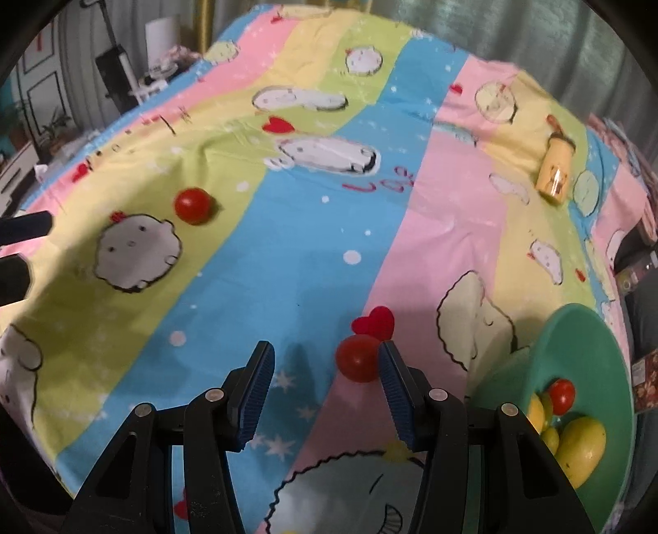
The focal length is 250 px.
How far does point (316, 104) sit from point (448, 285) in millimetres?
346

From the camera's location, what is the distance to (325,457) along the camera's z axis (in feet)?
0.370

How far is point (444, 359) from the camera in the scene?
0.131 m

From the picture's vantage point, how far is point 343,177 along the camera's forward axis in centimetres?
20.9

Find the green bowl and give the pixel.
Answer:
(592, 370)

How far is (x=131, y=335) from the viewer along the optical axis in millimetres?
135

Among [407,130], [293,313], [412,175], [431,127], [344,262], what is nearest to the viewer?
[293,313]

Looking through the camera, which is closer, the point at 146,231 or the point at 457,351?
the point at 457,351

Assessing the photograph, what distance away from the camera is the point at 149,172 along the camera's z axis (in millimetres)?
184

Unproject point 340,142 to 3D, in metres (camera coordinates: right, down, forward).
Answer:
(0.016, -0.161, 0.264)

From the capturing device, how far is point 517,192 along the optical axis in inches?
11.62

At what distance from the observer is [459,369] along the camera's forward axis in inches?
4.82

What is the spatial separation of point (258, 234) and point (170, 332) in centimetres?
9.9

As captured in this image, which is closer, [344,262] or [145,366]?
[145,366]

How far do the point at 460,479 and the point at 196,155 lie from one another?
0.282 metres

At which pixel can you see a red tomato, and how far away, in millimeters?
(357, 358), 133 millimeters

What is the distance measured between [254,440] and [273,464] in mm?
17

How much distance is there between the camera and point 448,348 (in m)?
0.135

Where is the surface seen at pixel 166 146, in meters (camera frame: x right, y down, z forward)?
(-0.178, -0.149, 0.211)
